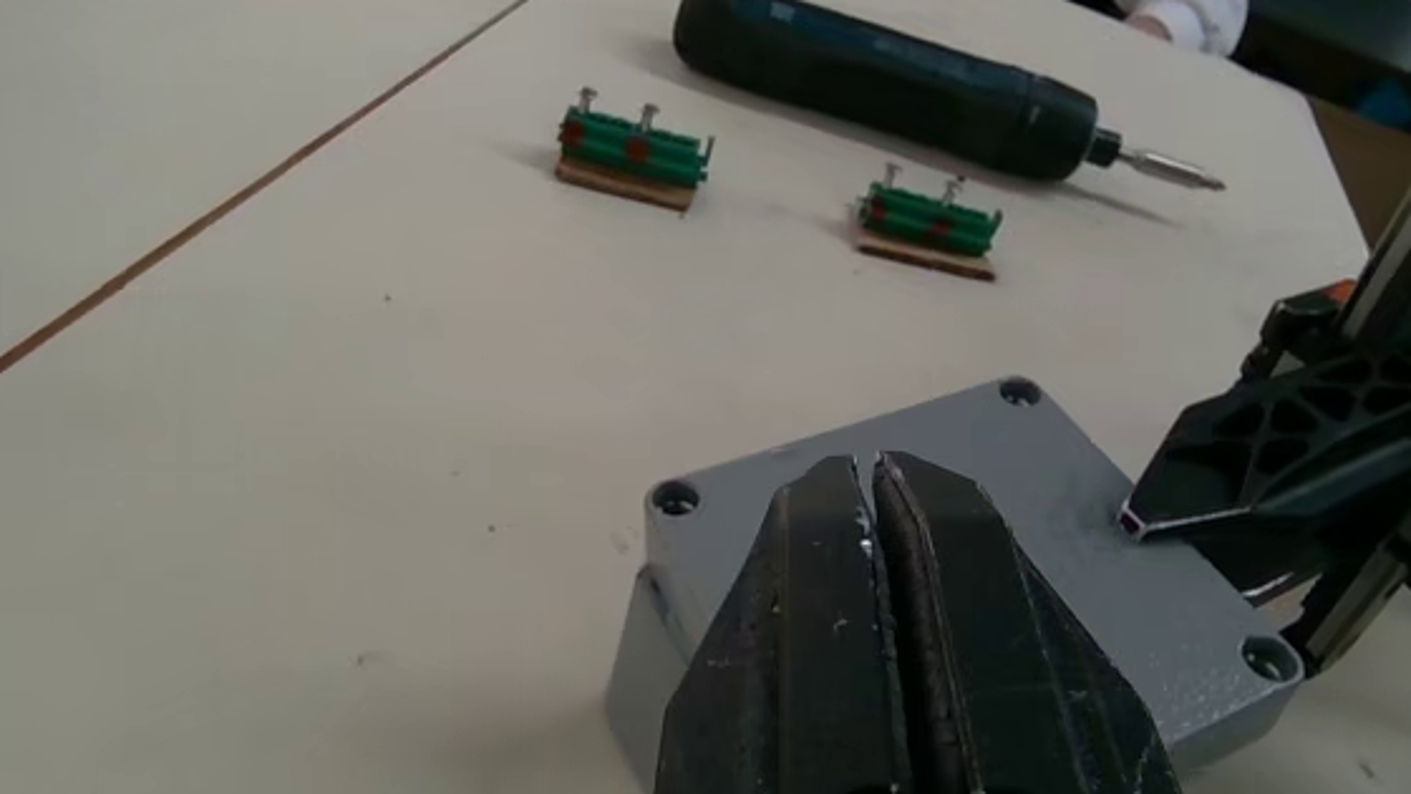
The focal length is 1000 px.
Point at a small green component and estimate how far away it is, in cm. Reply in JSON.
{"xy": [925, 220], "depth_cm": 33.2}
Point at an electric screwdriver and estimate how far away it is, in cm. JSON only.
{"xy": [999, 117], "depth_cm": 38.3}
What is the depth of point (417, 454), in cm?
21.4
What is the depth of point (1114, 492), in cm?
16.1
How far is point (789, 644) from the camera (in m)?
0.066
